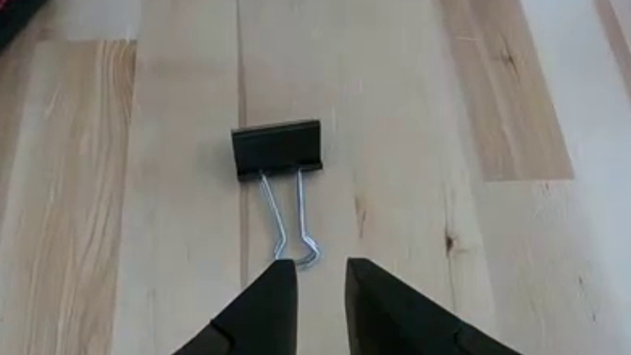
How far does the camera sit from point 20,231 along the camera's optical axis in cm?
18.4

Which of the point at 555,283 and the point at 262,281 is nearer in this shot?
the point at 262,281

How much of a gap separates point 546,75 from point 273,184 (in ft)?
0.44

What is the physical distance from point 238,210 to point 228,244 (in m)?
0.01

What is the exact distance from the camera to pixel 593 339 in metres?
0.19

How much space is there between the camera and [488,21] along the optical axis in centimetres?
25.2

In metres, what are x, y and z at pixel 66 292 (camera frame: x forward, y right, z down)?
(0.176, -0.087, 0.041)

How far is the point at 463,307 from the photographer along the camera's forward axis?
0.19 metres

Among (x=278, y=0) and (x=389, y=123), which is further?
(x=278, y=0)

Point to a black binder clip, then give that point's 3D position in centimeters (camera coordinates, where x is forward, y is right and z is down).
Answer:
(276, 149), at (20.1, -1.5, -1.1)

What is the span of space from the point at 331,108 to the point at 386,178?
0.124 ft

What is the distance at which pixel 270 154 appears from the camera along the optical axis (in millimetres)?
201

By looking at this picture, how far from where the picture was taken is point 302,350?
176 mm

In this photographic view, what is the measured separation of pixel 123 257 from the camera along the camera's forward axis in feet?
0.60

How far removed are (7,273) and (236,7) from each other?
149mm

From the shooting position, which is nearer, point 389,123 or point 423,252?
point 423,252

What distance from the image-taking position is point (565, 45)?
0.819 ft

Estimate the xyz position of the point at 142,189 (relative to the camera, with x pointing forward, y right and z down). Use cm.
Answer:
(19.6, -6.6, 0.5)
